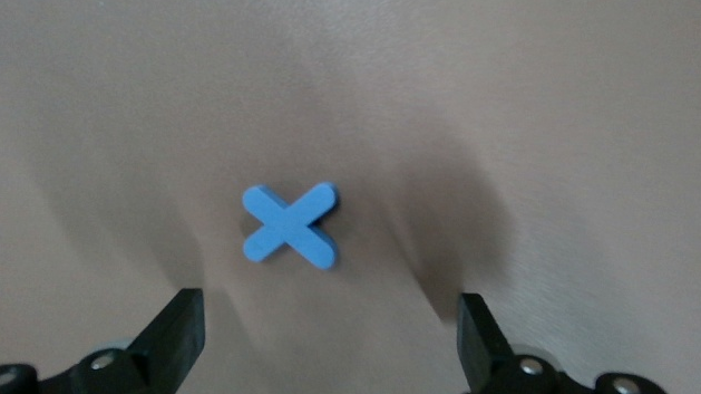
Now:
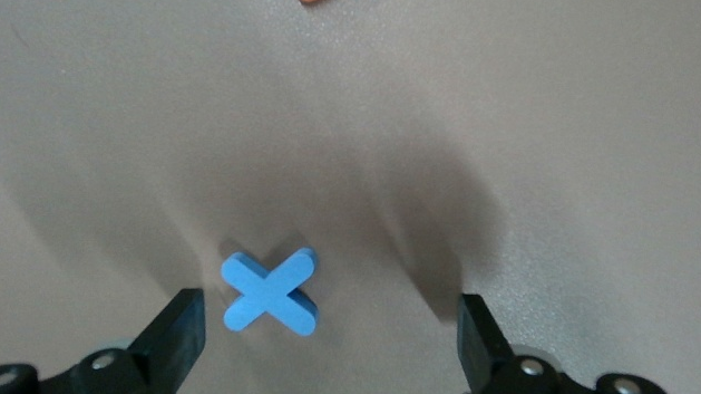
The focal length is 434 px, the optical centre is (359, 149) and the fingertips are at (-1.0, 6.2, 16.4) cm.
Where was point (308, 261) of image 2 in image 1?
[329, 193]
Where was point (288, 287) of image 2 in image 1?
[308, 217]
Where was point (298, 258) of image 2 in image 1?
[319, 190]
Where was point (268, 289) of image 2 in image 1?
[287, 219]
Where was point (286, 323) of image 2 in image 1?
[305, 254]
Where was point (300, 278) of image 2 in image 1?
[321, 209]
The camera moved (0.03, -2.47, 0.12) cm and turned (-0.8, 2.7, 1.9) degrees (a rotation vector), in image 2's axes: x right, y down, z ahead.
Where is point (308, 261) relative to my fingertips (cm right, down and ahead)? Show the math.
Same point in image 1: (329, 193)
Lens distortion: small
Without the rotation = (329, 193) rotated by (0.8, -2.7, -1.9) degrees = (310, 188)
Shift in y = 188 - 261 = -73 px
Pixels from centre = 188 - 149 = 39 px
Depth = (focal length * move down - pixels from centre * move ahead) / shift = (434 * (-2.47) - 39 * 0.12) / (-73) = (-1071.98 - 4.68) / (-73) = -1076.66 / (-73) = 14.7 cm
Right of the camera = (x - centre x) * depth / focal length = (308 - 359) * 14.7 / 434 = -1.7 cm
Down from the camera = (y - centre y) * depth / focal length = (261 - 149) * 14.7 / 434 = 3.8 cm
Offset = (right, down, depth) - fingertips = (-1.7, 3.8, 14.7) - (-1.0, 6.2, 16.4) = (-0.7, -2.4, -1.7) cm
Is that point where the fingertips would close? no
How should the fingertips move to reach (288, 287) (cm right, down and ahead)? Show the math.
Same point in image 1: (308, 217)
Lens distortion: small
Without the rotation = (308, 217) rotated by (0.8, -2.7, -1.9) degrees = (289, 213)
Shift in y = 213 - 287 = -74 px
Pixels from centre = 213 - 149 = 64 px
Depth = (focal length * move down - pixels from centre * move ahead) / shift = (434 * (-2.47) - 64 * 0.12) / (-74) = (-1071.98 - 7.68) / (-74) = -1079.66 / (-74) = 14.6 cm
Right of the camera = (x - centre x) * depth / focal length = (288 - 359) * 14.6 / 434 = -2.4 cm
Down from the camera = (y - centre y) * depth / focal length = (287 - 149) * 14.6 / 434 = 4.6 cm
Offset = (right, down, depth) - fingertips = (-2.4, 4.6, 14.6) - (-1.0, 6.2, 16.4) = (-1.4, -1.6, -1.8) cm
Is that point where the fingertips would close? maybe
